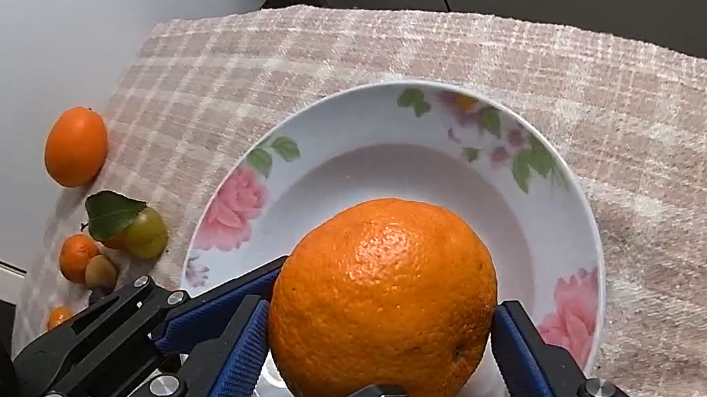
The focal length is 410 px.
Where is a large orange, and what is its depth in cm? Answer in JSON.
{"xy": [387, 295], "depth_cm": 9.4}
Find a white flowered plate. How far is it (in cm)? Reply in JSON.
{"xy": [450, 147], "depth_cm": 16.5}
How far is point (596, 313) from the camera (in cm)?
10.9
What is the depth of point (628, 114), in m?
0.162
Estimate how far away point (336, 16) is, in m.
0.270
